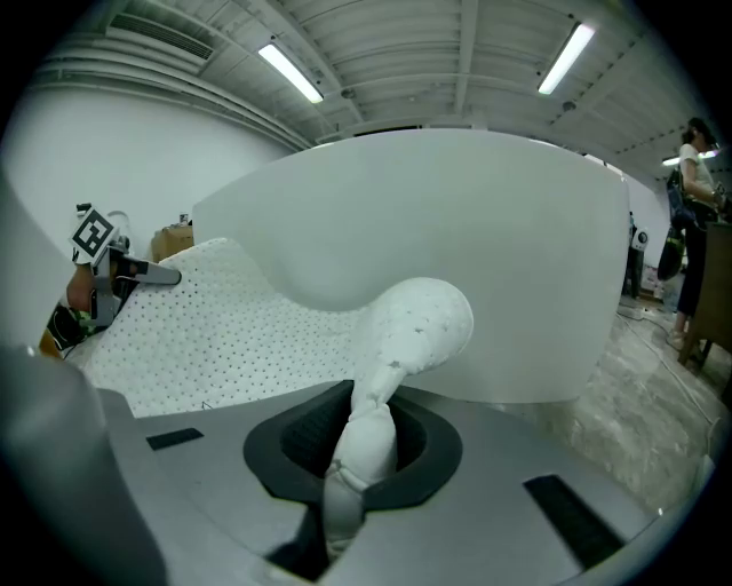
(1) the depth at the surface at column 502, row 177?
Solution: 20.8 centimetres.
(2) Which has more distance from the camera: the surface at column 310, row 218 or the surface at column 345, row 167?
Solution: The surface at column 310, row 218.
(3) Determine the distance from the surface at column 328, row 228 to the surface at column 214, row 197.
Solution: 47.6 centimetres.
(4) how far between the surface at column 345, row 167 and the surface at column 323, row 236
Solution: 14.2 centimetres.
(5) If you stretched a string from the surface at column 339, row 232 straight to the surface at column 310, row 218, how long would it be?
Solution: 7.5 centimetres.
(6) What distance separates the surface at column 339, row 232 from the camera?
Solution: 32.6 centimetres.
